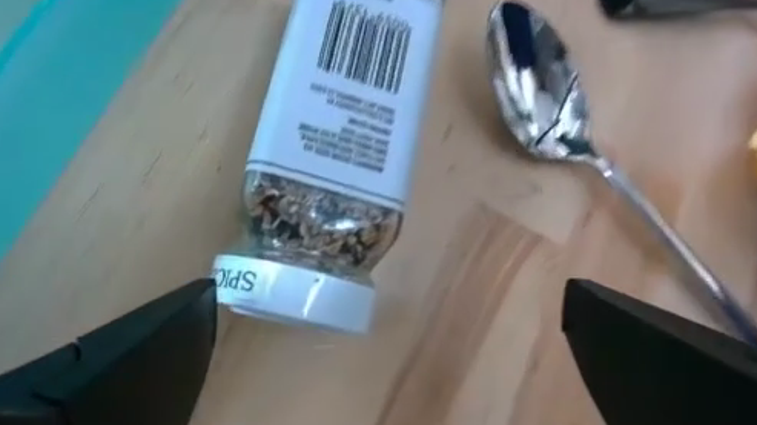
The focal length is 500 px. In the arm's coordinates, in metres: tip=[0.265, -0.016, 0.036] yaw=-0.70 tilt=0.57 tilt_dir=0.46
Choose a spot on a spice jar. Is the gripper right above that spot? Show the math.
Spice jar: pixel (329, 168)
Spot straight below the gripper: (377, 298)
Gap right in the picture ≈ -0.013 m
Gap up in the picture ≈ 0.031 m
Picture right, in the arm's axes = (cos(yaw), sin(yaw)) = (cos(-0.70), sin(-0.70)) = (0.765, -0.644)
Picture up, in the arm's axes = (-sin(yaw), cos(yaw)) = (0.644, 0.765)
Move = gap right × picture right + gap up × picture up = -0.013 × (0.765, -0.644) + 0.031 × (0.644, 0.765) = (0.010, 0.032) m
New position = tip + move = (0.265, -0.016) + (0.010, 0.032) = (0.275, 0.016) m
Length of the move = √(0.010² + 0.032²) = 0.034 m
Lined up (within 0.02 m)? 0.034 ≥ 0.02, so no
